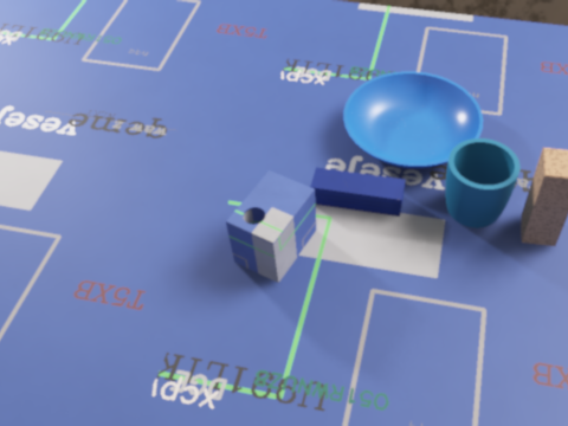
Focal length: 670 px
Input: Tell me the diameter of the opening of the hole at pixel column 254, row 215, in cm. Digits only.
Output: 2
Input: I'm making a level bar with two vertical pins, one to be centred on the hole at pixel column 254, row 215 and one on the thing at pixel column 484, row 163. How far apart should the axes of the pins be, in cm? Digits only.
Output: 19
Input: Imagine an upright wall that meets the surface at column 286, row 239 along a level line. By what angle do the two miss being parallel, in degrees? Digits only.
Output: 0
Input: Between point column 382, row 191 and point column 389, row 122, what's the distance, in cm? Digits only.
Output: 11
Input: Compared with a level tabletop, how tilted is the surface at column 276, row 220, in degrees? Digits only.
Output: 0
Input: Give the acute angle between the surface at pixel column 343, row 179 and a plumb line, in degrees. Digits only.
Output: 90
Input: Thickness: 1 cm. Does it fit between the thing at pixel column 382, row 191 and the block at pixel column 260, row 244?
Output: Yes.
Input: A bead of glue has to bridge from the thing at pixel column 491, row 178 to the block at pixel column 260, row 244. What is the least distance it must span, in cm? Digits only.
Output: 11
